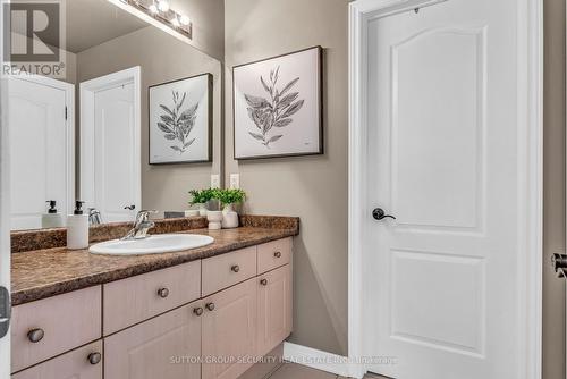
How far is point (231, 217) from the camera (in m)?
2.100
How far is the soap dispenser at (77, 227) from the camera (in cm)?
131.1
